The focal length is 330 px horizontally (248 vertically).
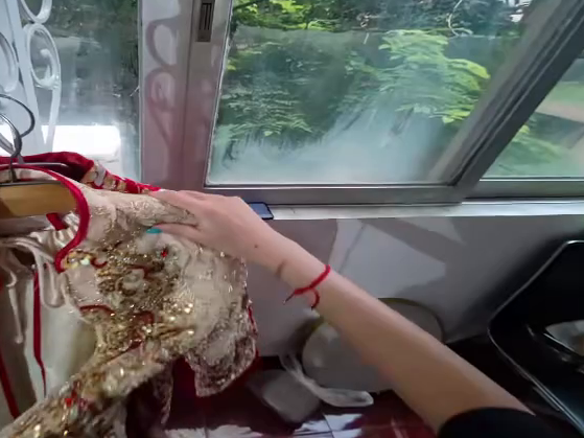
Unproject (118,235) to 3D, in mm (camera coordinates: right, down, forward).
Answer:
(-159, 24, 294)

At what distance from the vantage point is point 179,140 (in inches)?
25.47

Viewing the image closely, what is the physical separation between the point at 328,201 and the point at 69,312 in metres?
0.75

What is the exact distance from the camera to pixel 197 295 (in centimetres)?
37.7

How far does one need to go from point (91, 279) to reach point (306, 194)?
67.8 centimetres

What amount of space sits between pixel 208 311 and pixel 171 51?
1.765ft

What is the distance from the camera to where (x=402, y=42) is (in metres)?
1.99

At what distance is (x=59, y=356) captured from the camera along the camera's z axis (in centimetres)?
36.3

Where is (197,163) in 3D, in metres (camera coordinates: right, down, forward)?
(-0.202, -0.160, 0.716)

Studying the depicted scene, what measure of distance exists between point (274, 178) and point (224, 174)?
125 mm

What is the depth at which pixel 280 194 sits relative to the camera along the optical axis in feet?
2.92

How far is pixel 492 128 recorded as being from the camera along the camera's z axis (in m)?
0.97

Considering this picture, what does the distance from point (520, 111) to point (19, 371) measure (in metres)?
1.18

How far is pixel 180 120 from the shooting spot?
61.1 centimetres

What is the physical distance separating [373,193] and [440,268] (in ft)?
1.70

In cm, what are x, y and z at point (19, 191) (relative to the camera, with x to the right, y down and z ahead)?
(-22.7, -2.5, 23.4)

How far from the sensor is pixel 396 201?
1.07m

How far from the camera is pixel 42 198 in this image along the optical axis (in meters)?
0.25
